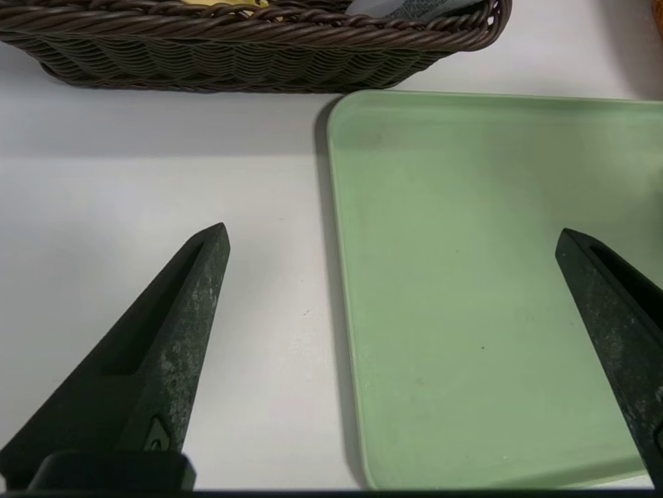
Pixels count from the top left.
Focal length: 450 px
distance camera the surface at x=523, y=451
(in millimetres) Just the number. 260
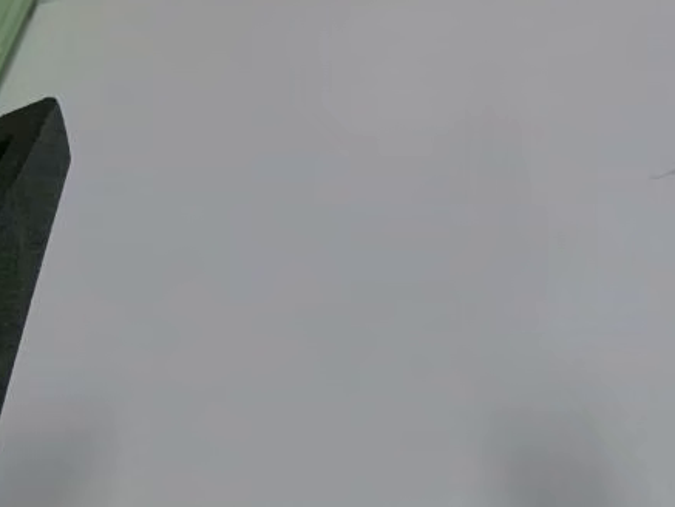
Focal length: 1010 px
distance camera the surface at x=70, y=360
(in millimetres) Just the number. 232
